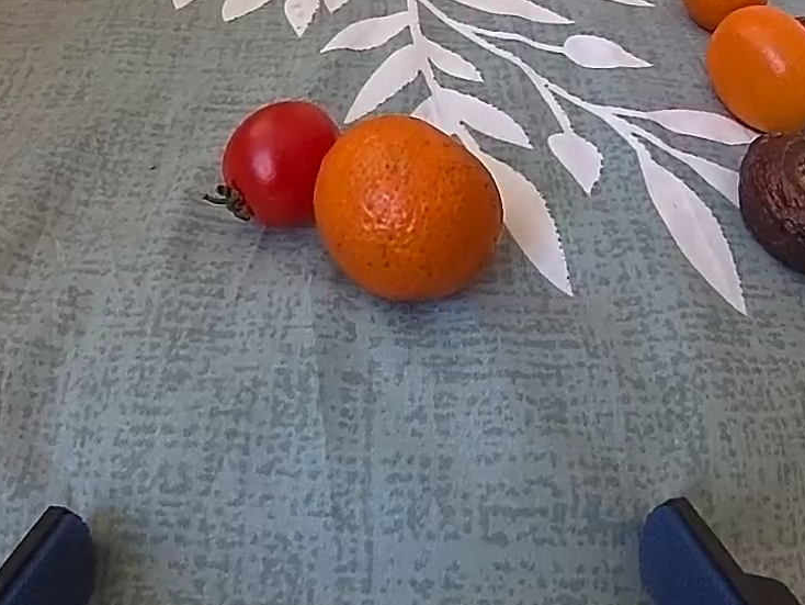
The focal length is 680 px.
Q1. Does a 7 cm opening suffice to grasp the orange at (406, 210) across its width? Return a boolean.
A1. True

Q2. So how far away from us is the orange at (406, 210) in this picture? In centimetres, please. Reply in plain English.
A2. In camera coordinates, the orange at (406, 210) has a depth of 12.1 cm.

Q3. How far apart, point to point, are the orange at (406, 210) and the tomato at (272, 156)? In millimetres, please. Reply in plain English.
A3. The orange at (406, 210) and the tomato at (272, 156) are 36 mm apart.

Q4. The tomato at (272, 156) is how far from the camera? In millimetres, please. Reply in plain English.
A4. From the viewpoint of this photo, the tomato at (272, 156) is 139 mm away.

